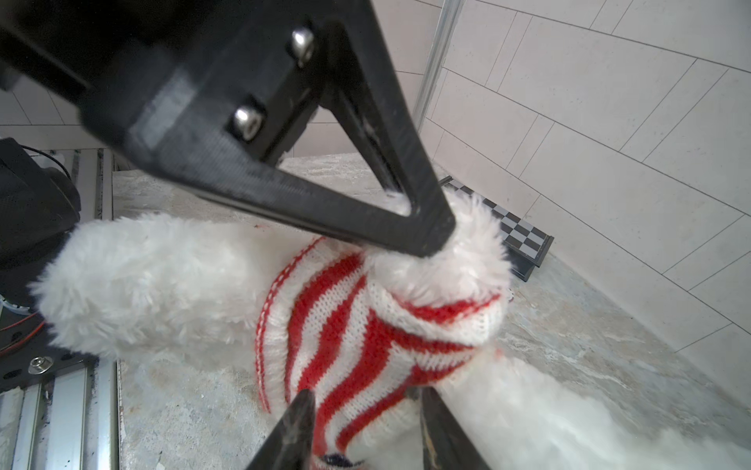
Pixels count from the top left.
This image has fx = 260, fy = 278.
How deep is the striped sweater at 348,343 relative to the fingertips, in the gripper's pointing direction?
1.0 cm.
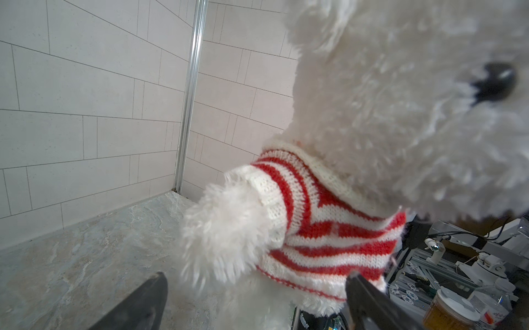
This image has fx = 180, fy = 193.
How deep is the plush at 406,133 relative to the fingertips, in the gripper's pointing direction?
1.6 cm.
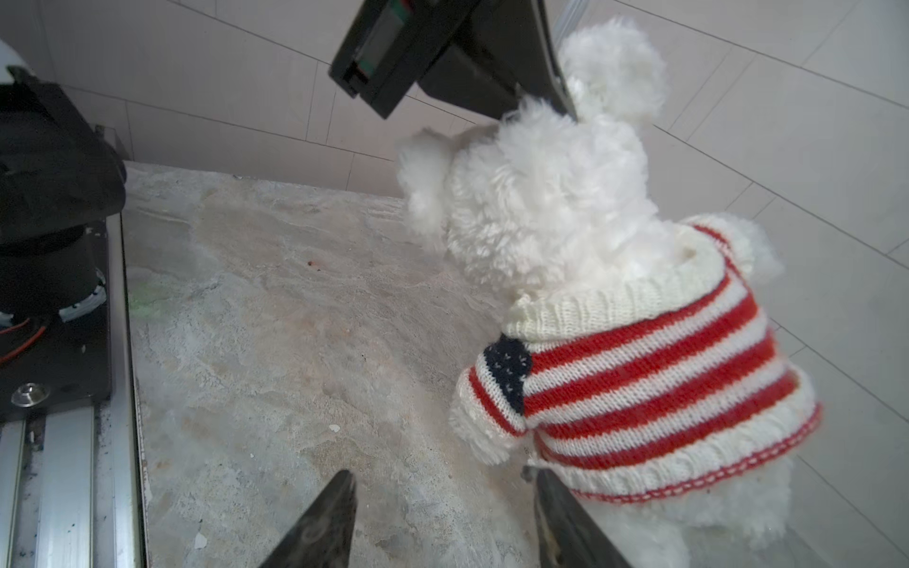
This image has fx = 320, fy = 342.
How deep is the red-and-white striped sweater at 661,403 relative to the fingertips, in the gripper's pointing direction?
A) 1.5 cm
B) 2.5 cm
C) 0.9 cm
B) 2.5 cm
